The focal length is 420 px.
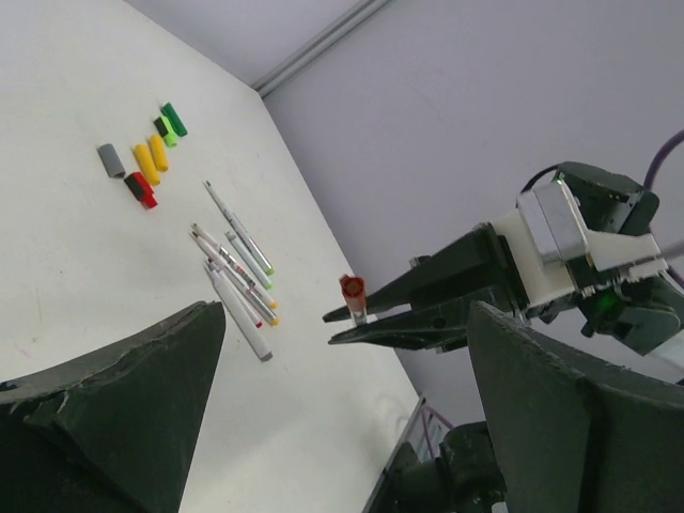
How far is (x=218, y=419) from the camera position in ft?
1.086

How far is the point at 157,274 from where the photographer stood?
35.4 cm

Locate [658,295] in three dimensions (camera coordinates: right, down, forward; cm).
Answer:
(23.8, 2.6, 31.2)

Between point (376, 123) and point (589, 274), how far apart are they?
0.690 meters

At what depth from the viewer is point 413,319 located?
0.281 m

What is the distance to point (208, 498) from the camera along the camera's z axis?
0.939 ft

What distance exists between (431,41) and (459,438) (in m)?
0.706

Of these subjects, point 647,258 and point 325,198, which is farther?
point 325,198

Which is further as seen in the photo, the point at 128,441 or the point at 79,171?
the point at 79,171

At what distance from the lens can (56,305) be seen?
0.262m

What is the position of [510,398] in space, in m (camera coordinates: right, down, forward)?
(0.044, 0.036, 0.109)

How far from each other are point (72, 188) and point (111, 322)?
0.113 m

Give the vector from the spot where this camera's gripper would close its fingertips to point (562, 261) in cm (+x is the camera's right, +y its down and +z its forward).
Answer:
(11.3, -1.8, 6.4)

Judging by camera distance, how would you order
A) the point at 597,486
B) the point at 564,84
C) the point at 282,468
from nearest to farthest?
the point at 597,486 → the point at 282,468 → the point at 564,84

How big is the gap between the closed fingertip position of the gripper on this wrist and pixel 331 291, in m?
0.526

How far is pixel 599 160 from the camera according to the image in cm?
70.8

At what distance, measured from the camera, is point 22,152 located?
0.299 metres

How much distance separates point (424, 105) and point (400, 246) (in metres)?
0.277

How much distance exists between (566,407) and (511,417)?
3.0 cm

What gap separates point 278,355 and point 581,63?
0.708 metres

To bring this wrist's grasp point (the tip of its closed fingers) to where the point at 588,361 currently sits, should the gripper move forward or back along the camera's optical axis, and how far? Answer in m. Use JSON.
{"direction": "back", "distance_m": 0.059}

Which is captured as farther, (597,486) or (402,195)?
(402,195)

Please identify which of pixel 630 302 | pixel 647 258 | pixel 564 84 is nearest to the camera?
pixel 647 258

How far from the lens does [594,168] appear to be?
0.302 metres

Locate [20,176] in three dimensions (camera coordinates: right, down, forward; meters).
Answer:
(-0.223, -0.058, 0.287)

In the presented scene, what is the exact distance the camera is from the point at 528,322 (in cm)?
27.9

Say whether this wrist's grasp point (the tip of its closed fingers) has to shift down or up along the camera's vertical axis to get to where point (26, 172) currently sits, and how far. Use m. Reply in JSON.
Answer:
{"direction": "up", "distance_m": 0.080}
